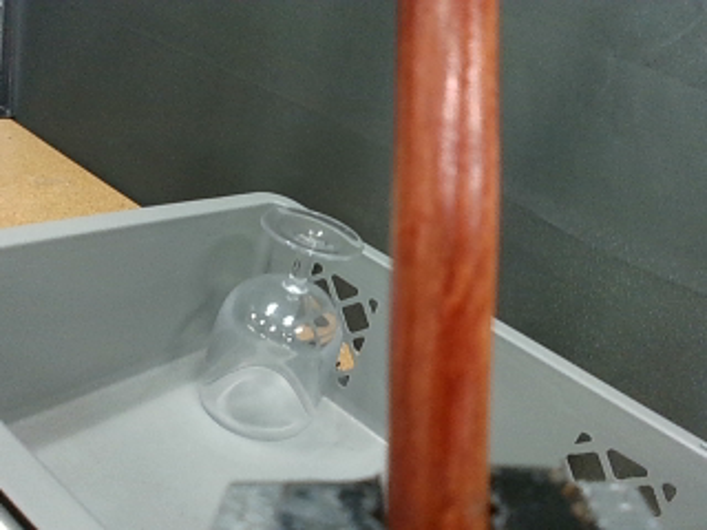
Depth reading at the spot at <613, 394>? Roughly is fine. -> 40 cm
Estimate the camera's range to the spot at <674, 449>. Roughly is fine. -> 38 cm
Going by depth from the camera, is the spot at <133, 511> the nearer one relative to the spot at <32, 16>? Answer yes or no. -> Yes
